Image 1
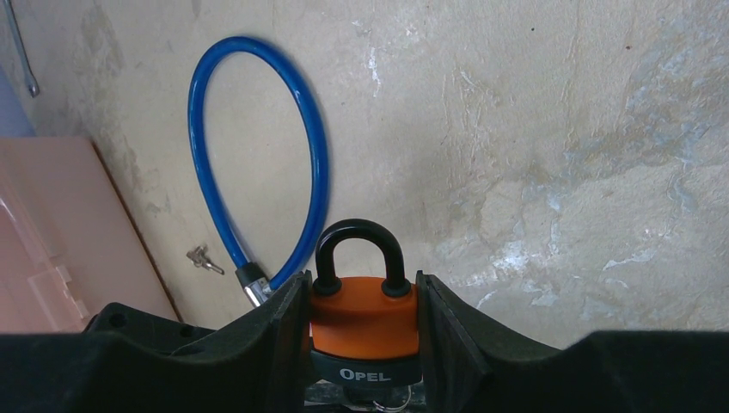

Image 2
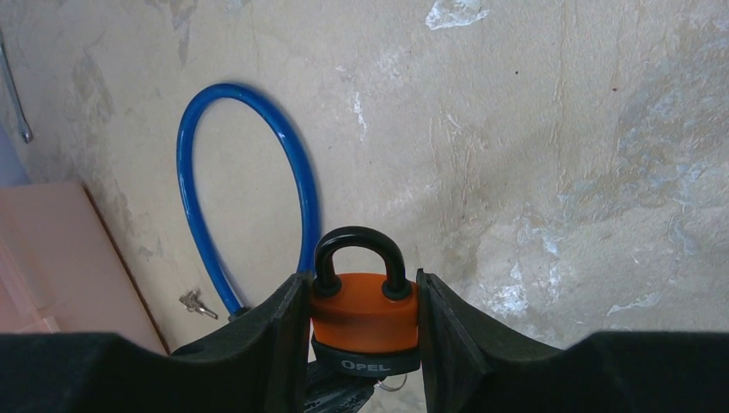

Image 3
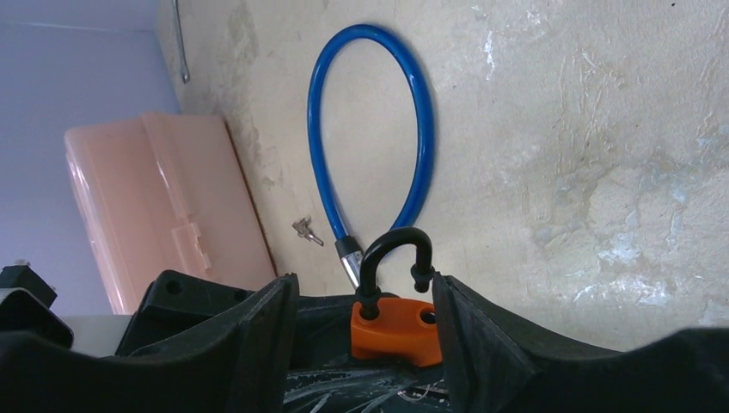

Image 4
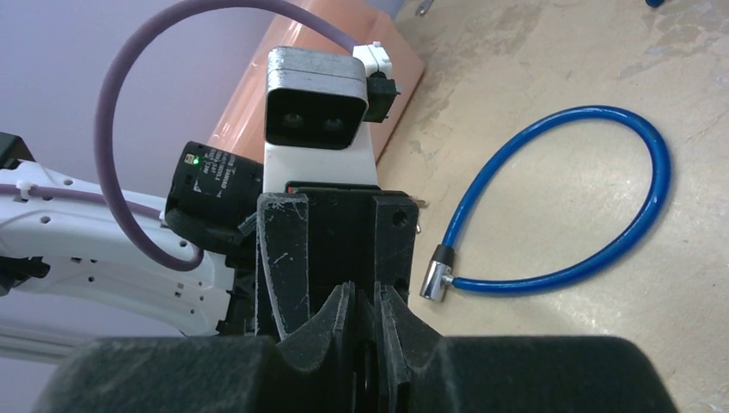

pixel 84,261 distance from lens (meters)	0.339
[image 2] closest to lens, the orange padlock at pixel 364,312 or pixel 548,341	orange padlock at pixel 364,312
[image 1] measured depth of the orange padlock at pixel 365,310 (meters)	0.136
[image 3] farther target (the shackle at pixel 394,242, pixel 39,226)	pixel 39,226
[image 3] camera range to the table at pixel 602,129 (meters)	0.210
